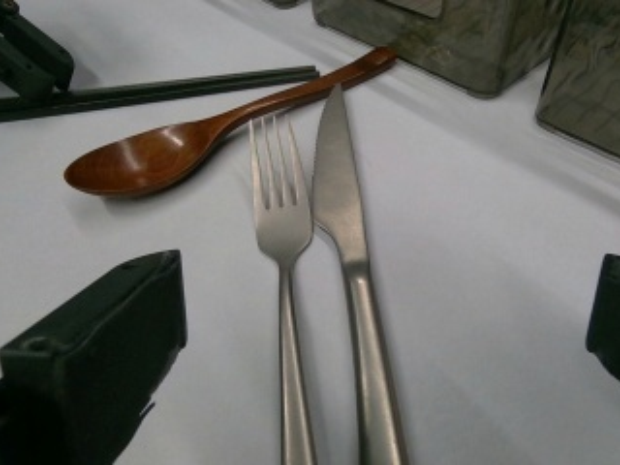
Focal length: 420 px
> the point at column 493, row 115 vs the point at column 334, row 227, which is further away
The point at column 493, row 115
> Can you tell how far the point at column 615, row 309 is from the camera?
75 millimetres
> I need to know which is nearer the camera, the point at column 256, row 86 or the point at column 417, row 297.
The point at column 417, row 297
